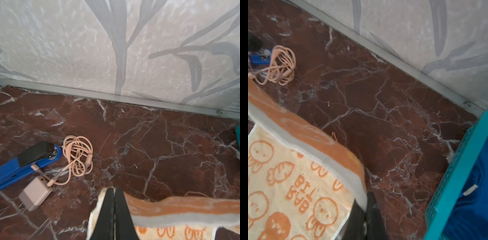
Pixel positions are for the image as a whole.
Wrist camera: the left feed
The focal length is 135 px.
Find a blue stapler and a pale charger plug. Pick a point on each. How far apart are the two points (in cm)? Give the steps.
Blue stapler: at (17, 166), depth ≈ 26.2 cm
Pale charger plug: at (34, 196), depth ≈ 26.3 cm
Difference in the image plane ≈ 6.4 cm
Depth difference = 26.3 − 26.2 = 0.1 cm
Distance = √(difference in the image plane² + depth difference²) = √(6.4² + 0.1²) = 6.4 cm
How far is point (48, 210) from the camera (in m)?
0.28
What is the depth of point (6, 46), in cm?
31.0
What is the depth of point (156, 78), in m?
0.35
